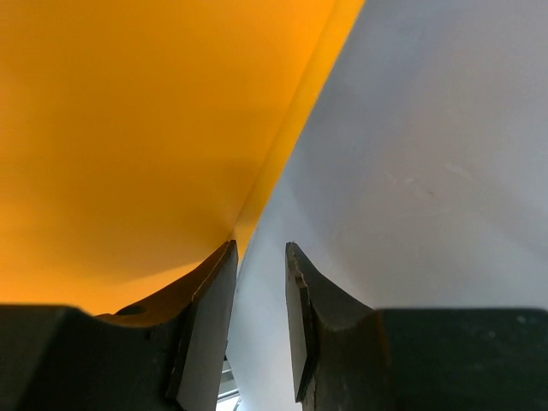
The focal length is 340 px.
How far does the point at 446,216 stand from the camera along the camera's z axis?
0.340ft

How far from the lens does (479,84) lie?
90 mm

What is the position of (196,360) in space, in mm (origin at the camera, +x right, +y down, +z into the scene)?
(-17, 32, 71)

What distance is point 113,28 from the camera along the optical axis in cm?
8.6

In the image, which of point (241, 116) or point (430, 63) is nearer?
point (430, 63)

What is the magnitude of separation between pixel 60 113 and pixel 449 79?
0.369ft

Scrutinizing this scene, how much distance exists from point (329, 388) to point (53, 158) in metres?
0.102

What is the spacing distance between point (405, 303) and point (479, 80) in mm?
76

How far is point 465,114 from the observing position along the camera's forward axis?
0.094 m

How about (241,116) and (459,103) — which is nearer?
(459,103)

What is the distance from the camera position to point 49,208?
114mm

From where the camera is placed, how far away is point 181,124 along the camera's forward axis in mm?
114

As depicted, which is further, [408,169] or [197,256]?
[197,256]

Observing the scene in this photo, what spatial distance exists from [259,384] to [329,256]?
0.542ft

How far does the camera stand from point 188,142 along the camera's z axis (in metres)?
0.120

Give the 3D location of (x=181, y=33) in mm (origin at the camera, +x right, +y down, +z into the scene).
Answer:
(-26, -50, 95)

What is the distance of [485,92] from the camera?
0.291ft
